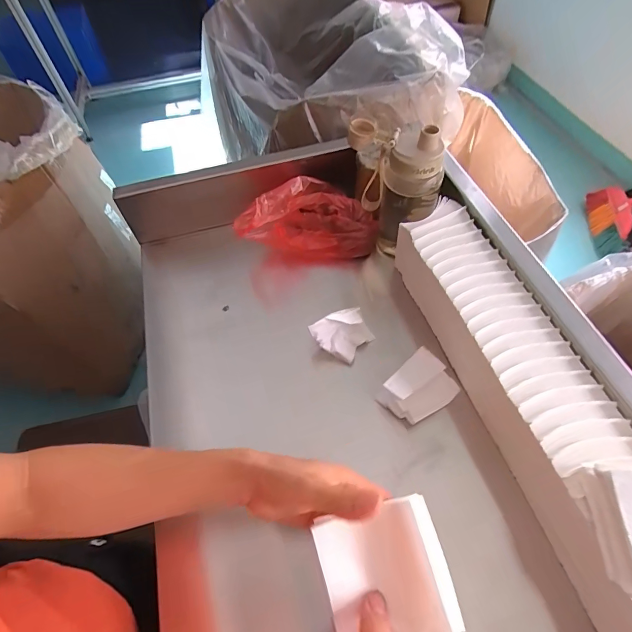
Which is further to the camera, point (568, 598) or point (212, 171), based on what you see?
point (212, 171)

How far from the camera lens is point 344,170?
67.9cm

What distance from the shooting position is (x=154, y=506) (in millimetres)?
319

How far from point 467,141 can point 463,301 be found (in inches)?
45.17

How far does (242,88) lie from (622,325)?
1.01 meters

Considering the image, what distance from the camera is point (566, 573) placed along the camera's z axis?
1.269ft

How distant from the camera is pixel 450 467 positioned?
0.45m

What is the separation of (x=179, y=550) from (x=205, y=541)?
3.2cm

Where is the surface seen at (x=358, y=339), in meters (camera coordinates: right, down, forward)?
(0.059, 0.033, 0.533)

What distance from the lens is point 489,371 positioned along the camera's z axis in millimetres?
479

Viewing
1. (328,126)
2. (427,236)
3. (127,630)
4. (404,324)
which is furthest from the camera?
(328,126)

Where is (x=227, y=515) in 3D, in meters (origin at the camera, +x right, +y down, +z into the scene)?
(-0.115, 0.261, 0.499)

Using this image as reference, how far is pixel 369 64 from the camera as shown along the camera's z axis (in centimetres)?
76.5

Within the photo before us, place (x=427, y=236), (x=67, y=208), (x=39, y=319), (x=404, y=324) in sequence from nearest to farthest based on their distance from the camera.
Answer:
(x=427, y=236)
(x=404, y=324)
(x=67, y=208)
(x=39, y=319)

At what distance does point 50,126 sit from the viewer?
38.47 inches

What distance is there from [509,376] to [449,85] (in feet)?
2.01

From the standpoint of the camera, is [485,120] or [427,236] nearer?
[427,236]

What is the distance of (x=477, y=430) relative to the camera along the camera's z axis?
1.535 feet

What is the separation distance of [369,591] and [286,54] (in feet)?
3.99

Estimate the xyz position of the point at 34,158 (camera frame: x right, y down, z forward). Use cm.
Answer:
(-67.1, -37.5, 90.5)

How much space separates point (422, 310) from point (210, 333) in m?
0.32

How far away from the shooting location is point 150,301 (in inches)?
23.53

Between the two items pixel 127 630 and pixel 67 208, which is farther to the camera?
pixel 67 208
